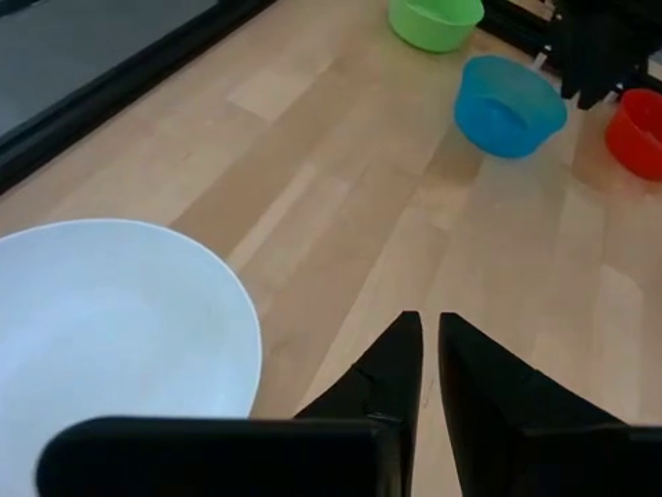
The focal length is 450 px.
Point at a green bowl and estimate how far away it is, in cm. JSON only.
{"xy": [433, 21], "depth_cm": 50.6}
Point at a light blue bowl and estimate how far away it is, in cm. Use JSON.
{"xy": [509, 102], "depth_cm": 47.0}
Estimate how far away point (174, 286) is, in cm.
26.6
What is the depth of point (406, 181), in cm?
41.2
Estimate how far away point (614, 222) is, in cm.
47.0
